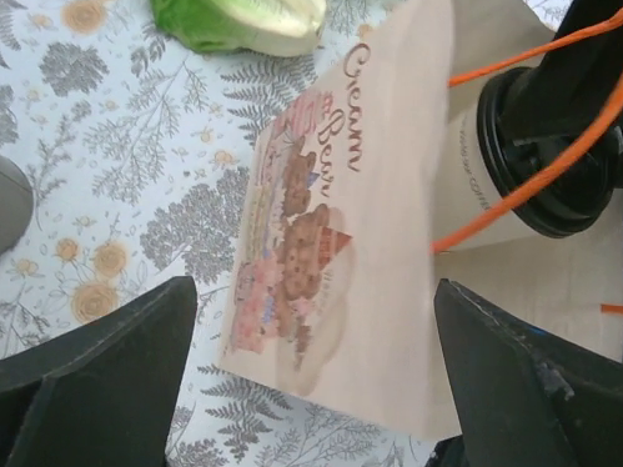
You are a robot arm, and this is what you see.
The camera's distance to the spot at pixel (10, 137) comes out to 18 in.
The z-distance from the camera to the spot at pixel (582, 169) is 9 in.
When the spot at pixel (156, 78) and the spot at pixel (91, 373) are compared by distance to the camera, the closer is the spot at pixel (91, 373).
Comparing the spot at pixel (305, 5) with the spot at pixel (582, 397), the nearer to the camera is the spot at pixel (582, 397).
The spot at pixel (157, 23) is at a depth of 19 in.
